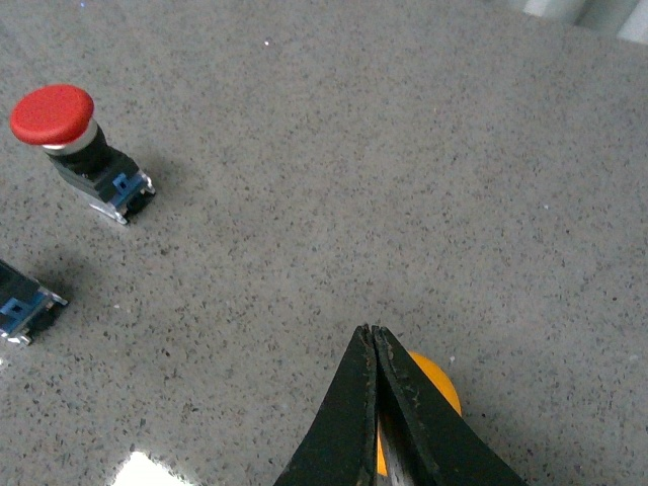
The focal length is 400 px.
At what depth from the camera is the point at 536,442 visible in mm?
189

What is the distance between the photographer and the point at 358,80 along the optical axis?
0.306m

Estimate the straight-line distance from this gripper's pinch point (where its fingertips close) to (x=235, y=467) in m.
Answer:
0.128

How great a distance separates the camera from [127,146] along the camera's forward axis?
280 millimetres

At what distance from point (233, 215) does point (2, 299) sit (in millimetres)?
122

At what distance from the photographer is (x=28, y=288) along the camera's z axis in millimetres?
199

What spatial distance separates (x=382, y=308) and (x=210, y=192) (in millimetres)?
131

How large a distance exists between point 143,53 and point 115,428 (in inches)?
11.19

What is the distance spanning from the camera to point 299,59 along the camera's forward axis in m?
0.319

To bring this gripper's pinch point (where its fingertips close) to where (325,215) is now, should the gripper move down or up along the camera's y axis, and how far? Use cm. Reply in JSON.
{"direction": "up", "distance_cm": 4.3}

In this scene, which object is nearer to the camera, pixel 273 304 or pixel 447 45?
pixel 273 304

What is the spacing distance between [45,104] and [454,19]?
31.0 centimetres

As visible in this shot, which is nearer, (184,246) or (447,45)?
(184,246)

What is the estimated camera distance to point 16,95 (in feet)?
1.005

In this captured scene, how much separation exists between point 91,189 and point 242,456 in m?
0.163

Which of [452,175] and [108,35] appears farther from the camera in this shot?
[108,35]

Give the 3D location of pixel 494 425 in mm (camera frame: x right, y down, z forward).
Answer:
(82, 86, 193)

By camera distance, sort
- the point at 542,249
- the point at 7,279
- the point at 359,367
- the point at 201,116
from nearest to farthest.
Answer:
the point at 359,367 < the point at 7,279 < the point at 542,249 < the point at 201,116

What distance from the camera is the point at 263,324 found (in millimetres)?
218

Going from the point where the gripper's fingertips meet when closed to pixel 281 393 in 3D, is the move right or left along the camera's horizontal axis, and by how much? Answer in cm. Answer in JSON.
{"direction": "left", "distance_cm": 2.9}

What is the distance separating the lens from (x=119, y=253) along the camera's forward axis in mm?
239

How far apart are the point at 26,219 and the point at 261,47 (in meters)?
0.213

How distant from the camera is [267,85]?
305 mm

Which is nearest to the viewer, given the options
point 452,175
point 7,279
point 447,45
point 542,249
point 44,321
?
point 7,279

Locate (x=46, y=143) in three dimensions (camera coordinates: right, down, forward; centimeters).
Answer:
(-13.1, -4.9, 18.8)

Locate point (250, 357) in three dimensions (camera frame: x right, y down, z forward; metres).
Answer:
(-0.039, 0.058, 0.210)

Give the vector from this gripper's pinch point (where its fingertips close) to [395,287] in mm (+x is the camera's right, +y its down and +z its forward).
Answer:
(32, 0, 127)
